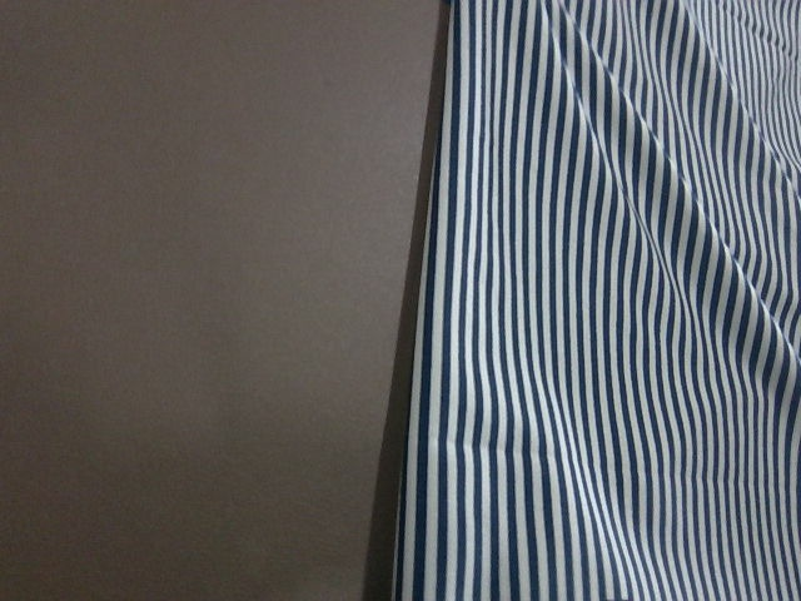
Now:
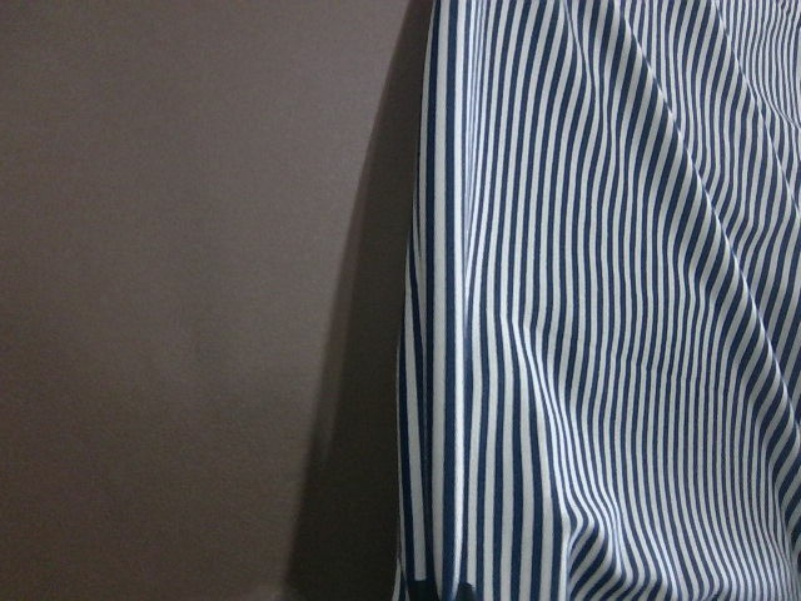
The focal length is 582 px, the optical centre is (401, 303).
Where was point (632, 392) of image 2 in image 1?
[701, 520]
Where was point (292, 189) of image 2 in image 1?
[327, 389]
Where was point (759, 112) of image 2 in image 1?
[785, 177]
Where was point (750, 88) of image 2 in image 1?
[773, 152]
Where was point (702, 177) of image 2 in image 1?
[738, 266]
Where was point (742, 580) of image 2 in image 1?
out of view
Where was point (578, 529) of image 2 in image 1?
out of view
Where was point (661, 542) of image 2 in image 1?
out of view
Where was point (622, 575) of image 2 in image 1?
out of view
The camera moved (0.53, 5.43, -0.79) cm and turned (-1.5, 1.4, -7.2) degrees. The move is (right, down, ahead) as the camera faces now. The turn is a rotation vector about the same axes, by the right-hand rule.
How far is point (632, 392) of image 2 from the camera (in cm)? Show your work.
In image 1: (701, 520)
Lens distortion: small
With the camera's turn undone = (701, 520) rotated by (1.5, -1.4, 7.2) degrees = (653, 535)
Disparity in y = 535 - 392 = 143 px
Pixels from centre = 535 - 303 = 232 px
Depth = (focal length · move down - pixels from centre · move ahead) / disparity = (582 · 5.43 - 232 · (-0.79)) / 143 = (3160.26 - (-183.28)) / 143 = 3343.54 / 143 = 23.4 cm
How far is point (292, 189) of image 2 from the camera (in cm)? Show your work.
In image 1: (327, 389)
Lens distortion: small
With the camera's turn undone = (327, 389) rotated by (1.5, -1.4, 7.2) degrees = (304, 363)
Disparity in y = 363 - 189 = 174 px
Pixels from centre = 363 - 303 = 60 px
Depth = (focal length · move down - pixels from centre · move ahead) / disparity = (582 · 5.43 - 60 · (-0.79)) / 174 = (3160.26 - (-47.4)) / 174 = 3207.66 / 174 = 18.4 cm
